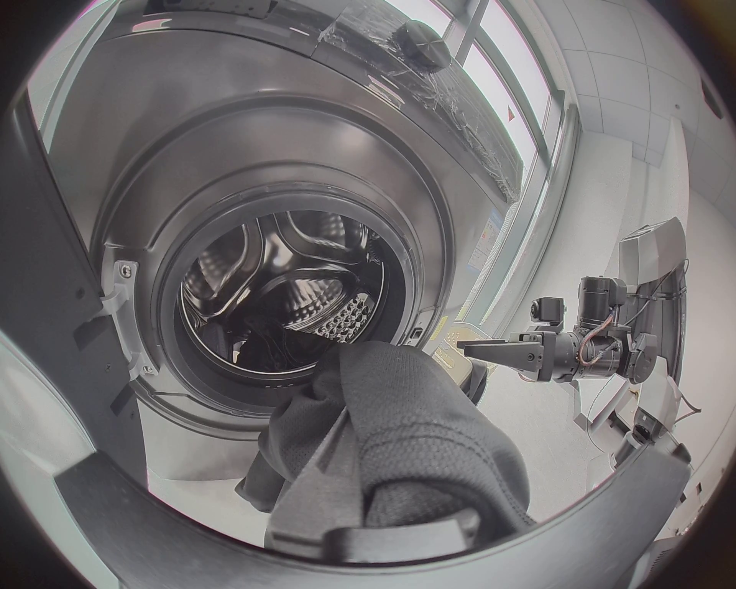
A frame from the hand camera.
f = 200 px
Query: From the camera, how far is the surface at (512,408)? Tell me briefly.
Result: About 952 mm.
Query: hey which is further back, the surface at (345,178) or the surface at (271,292)
Tell me briefly.
Result: I'd go with the surface at (271,292).
Query: The surface at (413,207) is it farther from camera than the surface at (241,312)? True or false?
Result: false
